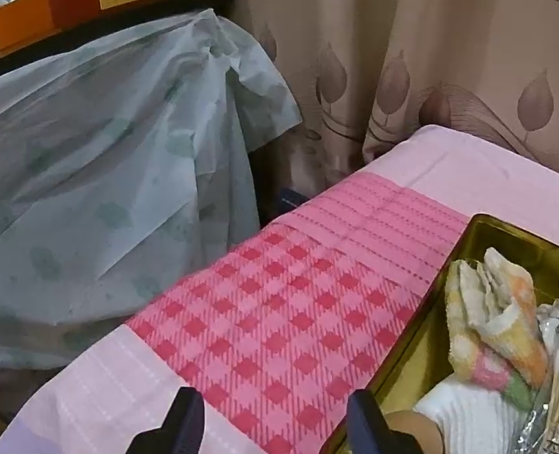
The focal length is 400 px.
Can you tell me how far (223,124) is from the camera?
0.72 m

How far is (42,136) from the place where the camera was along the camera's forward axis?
1.751 feet

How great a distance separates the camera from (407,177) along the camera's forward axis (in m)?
0.43

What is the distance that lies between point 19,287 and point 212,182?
400 millimetres

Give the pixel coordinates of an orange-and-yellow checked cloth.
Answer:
(494,310)

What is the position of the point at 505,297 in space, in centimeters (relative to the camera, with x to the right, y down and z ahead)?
(13.3, 3.7, 20.3)

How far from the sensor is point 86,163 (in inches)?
23.94

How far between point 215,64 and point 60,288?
0.48m

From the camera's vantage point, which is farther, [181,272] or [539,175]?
[181,272]

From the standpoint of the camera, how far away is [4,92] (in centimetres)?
45.3

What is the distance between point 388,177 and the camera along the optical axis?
1.397ft

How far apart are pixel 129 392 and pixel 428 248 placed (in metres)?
0.26

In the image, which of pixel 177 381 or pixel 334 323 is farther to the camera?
pixel 334 323

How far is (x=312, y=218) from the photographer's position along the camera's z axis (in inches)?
14.24

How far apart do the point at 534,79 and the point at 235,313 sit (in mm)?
487

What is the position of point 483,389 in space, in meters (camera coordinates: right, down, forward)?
(0.107, 0.081, 0.173)

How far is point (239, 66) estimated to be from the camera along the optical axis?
2.444 feet

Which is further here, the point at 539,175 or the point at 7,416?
the point at 7,416
